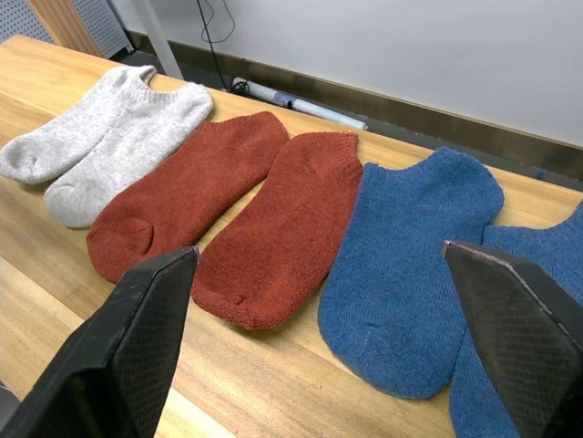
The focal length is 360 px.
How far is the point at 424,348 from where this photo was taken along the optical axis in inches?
8.04

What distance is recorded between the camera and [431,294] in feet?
0.726

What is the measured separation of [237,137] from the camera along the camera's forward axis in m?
0.333

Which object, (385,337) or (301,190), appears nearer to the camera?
(385,337)

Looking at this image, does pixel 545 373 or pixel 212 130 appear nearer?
pixel 545 373

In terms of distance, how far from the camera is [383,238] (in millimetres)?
249

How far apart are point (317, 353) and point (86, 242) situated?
189mm

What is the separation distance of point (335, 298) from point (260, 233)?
0.241ft

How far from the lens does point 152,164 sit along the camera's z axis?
325 millimetres

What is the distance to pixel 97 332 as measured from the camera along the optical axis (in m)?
0.061

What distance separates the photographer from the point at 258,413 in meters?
0.205

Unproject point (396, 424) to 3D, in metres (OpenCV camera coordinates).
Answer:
(0.058, 0.114, 0.192)

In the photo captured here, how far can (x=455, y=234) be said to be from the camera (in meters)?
0.244

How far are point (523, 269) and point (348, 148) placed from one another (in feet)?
0.740

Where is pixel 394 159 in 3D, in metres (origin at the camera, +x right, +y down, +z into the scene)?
(0.088, -0.048, 0.303)

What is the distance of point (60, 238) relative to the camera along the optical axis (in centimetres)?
29.4

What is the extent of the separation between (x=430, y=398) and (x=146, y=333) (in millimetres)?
184

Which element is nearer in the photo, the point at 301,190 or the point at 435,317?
the point at 435,317

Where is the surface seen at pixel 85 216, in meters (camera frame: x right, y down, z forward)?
(-0.173, 0.000, 0.297)

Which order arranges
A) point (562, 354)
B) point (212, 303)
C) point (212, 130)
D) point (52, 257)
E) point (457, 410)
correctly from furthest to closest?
1. point (212, 130)
2. point (52, 257)
3. point (212, 303)
4. point (457, 410)
5. point (562, 354)

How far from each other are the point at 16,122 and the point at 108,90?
108mm

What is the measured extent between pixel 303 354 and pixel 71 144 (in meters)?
0.298

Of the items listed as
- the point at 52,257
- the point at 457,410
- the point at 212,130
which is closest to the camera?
the point at 457,410
